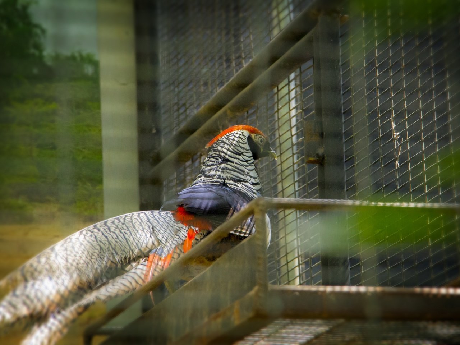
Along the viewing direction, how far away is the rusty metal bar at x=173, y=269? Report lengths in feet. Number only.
3.7

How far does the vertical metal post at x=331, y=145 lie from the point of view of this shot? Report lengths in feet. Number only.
4.3

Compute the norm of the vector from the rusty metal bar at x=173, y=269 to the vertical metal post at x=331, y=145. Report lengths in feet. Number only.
1.1

